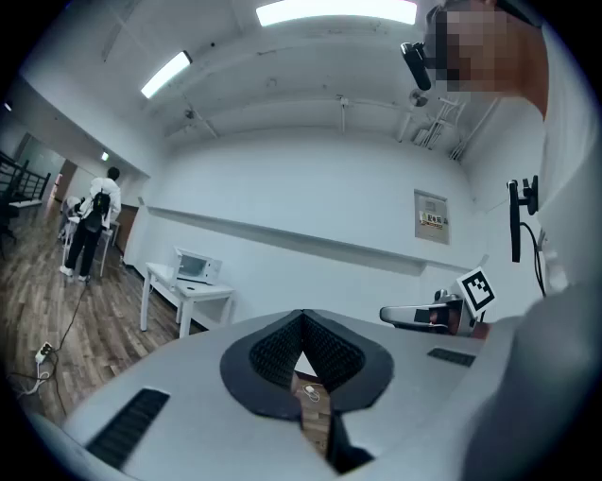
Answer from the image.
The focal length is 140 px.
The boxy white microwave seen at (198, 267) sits 1.21 m from the camera.
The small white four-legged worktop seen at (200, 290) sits 0.96 m from the camera.
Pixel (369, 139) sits 1.47 m from the camera.
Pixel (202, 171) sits 1.91 m from the camera.
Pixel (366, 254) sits 1.30 m from the camera.
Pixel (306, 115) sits 1.54 m from the camera.
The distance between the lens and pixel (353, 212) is 1.29 m.
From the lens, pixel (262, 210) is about 1.48 m away.
